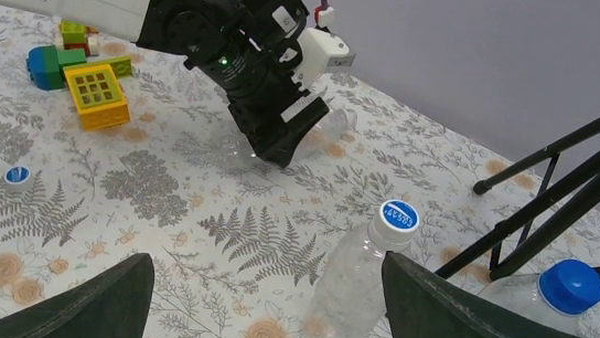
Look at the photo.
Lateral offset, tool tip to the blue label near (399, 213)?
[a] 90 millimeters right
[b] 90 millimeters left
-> a
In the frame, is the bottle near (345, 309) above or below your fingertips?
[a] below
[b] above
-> a
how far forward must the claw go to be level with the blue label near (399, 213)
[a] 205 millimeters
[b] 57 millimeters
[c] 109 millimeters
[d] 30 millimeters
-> c
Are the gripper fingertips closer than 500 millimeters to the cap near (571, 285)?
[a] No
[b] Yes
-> b
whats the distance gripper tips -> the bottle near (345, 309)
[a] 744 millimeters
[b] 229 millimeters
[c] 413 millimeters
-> b
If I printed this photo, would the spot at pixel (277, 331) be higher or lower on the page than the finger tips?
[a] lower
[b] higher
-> a
